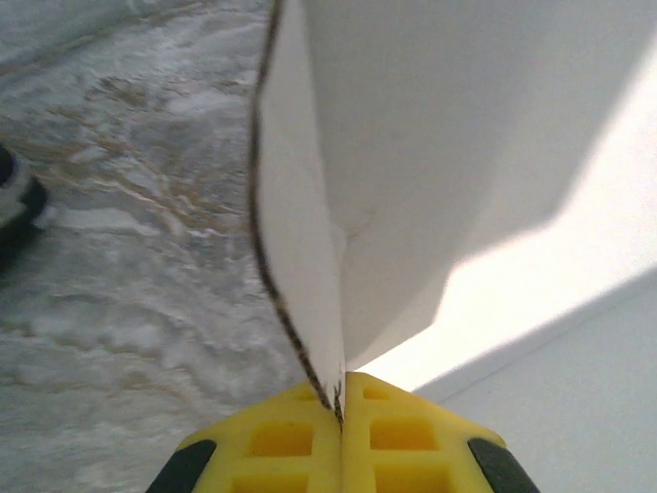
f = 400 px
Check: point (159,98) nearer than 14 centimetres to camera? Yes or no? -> no
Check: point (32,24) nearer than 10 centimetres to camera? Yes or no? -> no
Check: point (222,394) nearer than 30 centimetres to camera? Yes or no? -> yes
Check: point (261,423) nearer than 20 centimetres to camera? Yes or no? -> yes
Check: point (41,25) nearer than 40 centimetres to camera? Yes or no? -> yes
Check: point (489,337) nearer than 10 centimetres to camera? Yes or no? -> no
